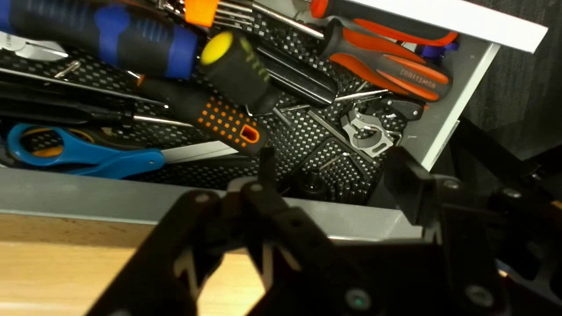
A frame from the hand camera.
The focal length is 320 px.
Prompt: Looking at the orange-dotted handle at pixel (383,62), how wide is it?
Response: Approx. 33 mm.

